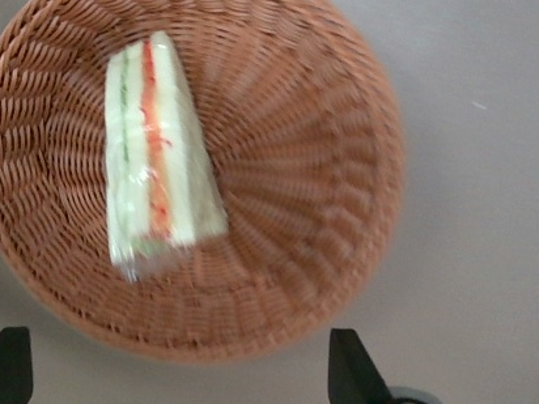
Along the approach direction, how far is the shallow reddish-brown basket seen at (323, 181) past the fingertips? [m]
About 0.216 m
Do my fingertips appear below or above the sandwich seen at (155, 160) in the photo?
Below
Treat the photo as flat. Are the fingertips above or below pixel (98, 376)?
Above
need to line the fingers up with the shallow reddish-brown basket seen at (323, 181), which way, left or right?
Right
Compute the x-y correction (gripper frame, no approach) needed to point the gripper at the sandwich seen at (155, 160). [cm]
2.5 cm to the left; 3.8 cm up
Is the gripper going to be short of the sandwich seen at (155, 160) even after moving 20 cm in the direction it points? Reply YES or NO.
NO
